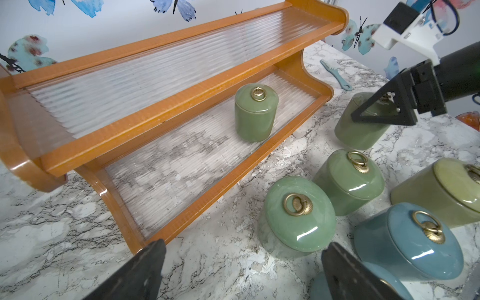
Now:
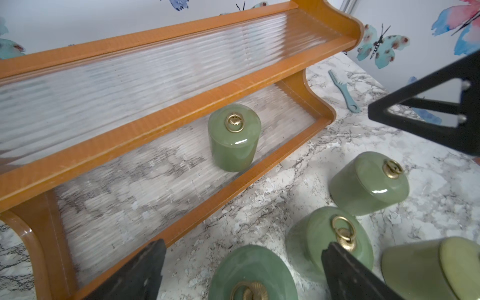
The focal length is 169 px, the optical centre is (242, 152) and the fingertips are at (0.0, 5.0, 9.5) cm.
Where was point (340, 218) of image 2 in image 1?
[354, 153]
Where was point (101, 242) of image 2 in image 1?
[156, 206]
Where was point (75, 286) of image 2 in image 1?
[143, 238]
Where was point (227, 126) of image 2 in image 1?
[252, 97]
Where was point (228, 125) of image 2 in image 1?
[254, 96]
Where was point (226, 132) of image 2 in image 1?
[252, 101]
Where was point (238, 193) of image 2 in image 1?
[262, 158]
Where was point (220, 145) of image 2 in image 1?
[247, 113]
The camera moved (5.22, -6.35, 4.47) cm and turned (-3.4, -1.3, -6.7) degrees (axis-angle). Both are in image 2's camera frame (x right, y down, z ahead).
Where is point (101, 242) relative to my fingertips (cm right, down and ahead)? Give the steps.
Match in image 1: (156, 206)
Lens distortion: small
Corrected for the turn = (156, 206) rotated by (3.4, 1.3, 6.7) degrees = (157, 185)
Shift in y = 185 − 242 = -57 px
Pixels from centre = 185 − 152 = 33 px
Depth = (focal length × move down − pixels from centre × move ahead) / shift = (169 × (-6.35) − 33 × 4.47) / (-57) = (-1073.15 − 147.51) / (-57) = -1220.66 / (-57) = 21.4 cm
Right of the camera ≈ -18.0 cm
Down from the camera ≈ 10.7 cm
From the fingertips = (right, down, depth) − fingertips = (-18.0, 10.7, 21.4) − (0.0, 5.0, 9.5) = (-18.0, 5.7, 11.9) cm
Between the fingers? no
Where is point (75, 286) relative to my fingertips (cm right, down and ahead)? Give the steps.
Match in image 1: (143, 238)
Lens distortion: small
Corrected for the turn = (143, 238) rotated by (3.4, 1.3, 6.7) degrees = (142, 213)
Shift in y = 213 − 286 = -73 px
Pixels from centre = 213 − 152 = 61 px
Depth = (focal length × move down − pixels from centre × move ahead) / shift = (169 × (-6.35) − 61 × 4.47) / (-73) = (-1073.15 − 272.67) / (-73) = -1345.82 / (-73) = 18.4 cm
Right of the camera ≈ -18.4 cm
Down from the camera ≈ 13.8 cm
From the fingertips = (right, down, depth) − fingertips = (-18.4, 13.8, 18.4) − (0.0, 5.0, 9.5) = (-18.4, 8.8, 8.9) cm
Between the fingers? no
